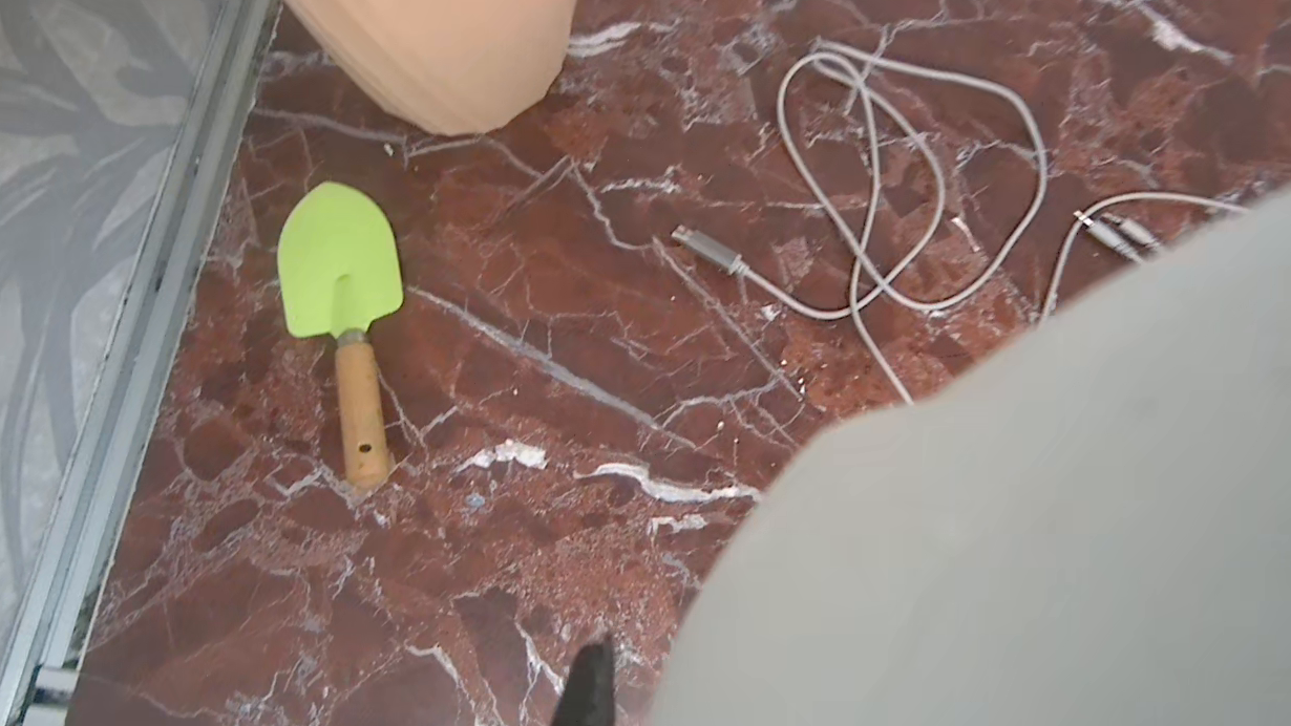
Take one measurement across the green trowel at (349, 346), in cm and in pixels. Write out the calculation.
Real size: about 19.3 cm
Opposite edges: (326, 183), (370, 488)
Apparent size = sqrt((370 - 326)^2 + (488 - 183)^2) = 308 px
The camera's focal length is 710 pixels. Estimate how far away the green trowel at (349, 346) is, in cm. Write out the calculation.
Depth = focal length * real size / apparent size = 710 * 19.3 / 308 = 44.5 cm
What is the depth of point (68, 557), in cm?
43.8
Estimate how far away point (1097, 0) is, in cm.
56.3
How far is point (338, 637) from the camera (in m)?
0.408
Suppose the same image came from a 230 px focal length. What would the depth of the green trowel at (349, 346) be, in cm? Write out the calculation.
Depth = focal length * real size / apparent size = 230 * 19.3 / 308 = 14.4 cm
